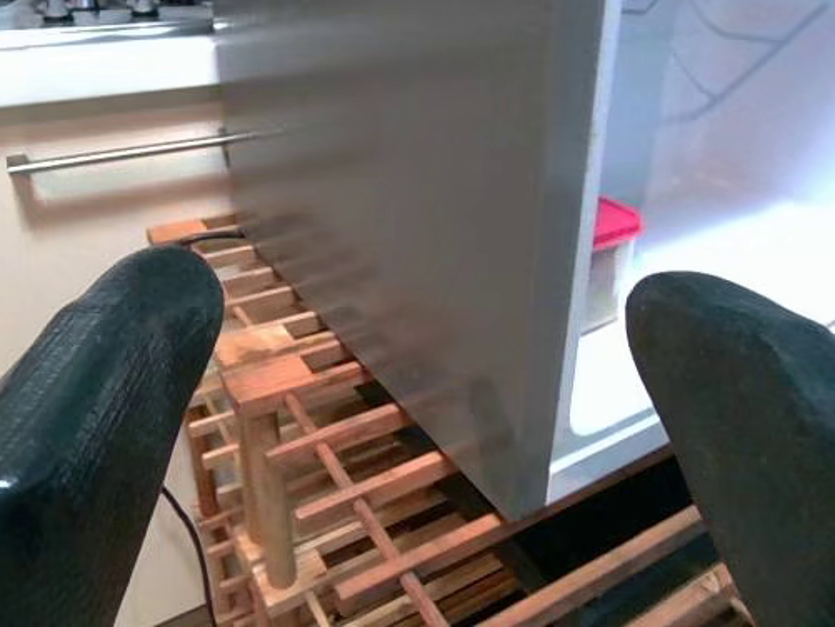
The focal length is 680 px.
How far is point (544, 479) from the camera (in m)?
0.297
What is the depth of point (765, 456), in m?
0.071
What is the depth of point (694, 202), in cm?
52.6
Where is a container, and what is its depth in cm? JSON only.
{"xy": [617, 230], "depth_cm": 33.6}
